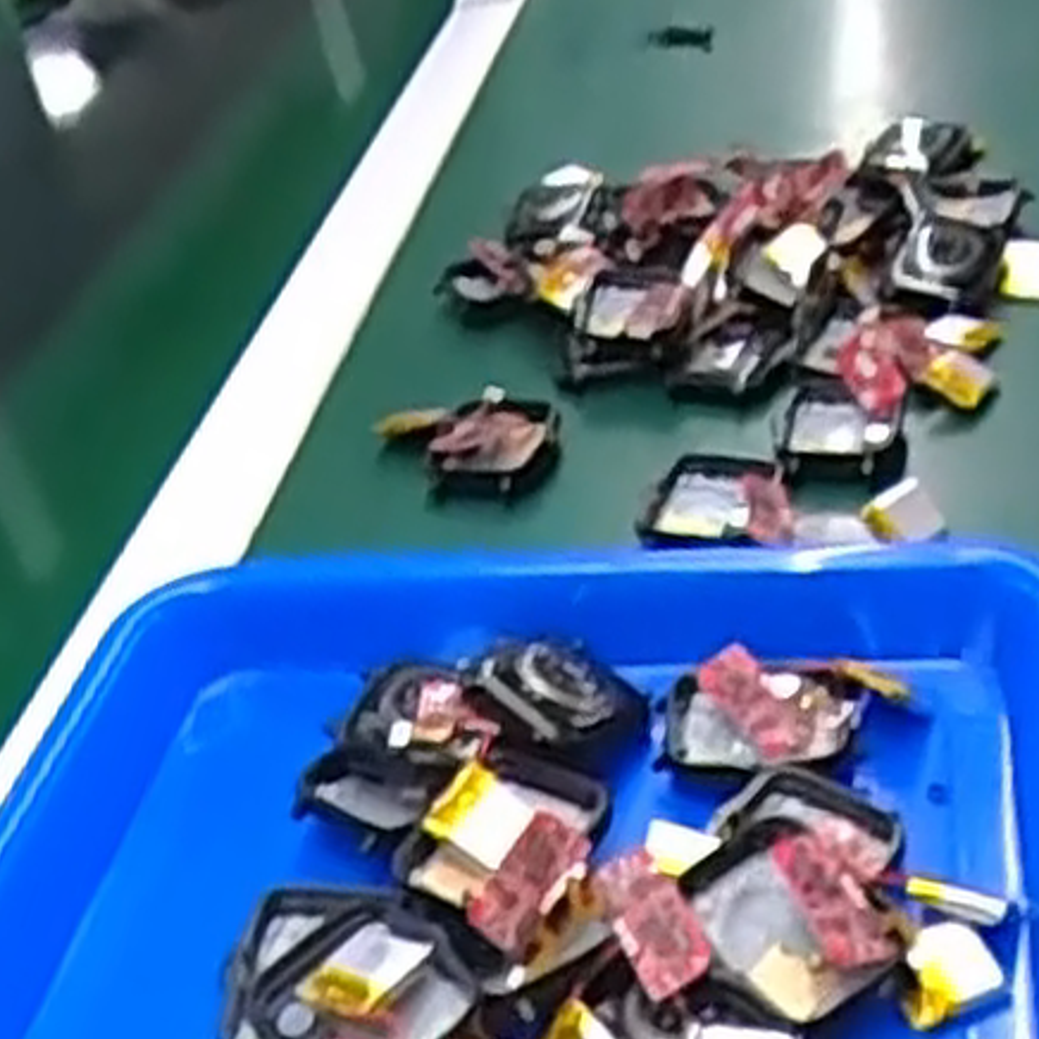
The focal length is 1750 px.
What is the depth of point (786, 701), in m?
0.41
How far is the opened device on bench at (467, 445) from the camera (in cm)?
57.6
